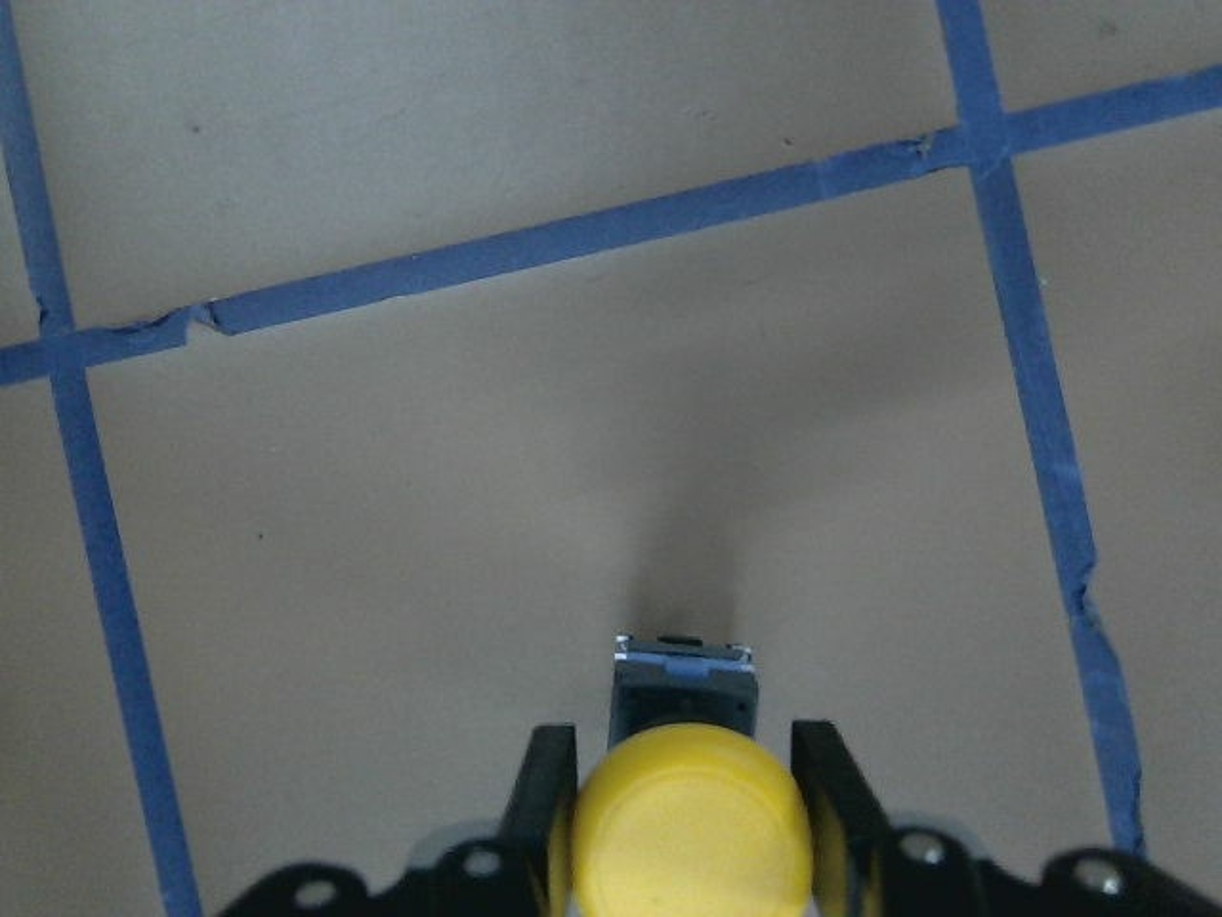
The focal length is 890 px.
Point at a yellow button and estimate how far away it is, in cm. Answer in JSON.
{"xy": [690, 820], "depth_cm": 14.4}
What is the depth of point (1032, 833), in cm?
21.4
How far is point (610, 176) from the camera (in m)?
0.221
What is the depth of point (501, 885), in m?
0.108
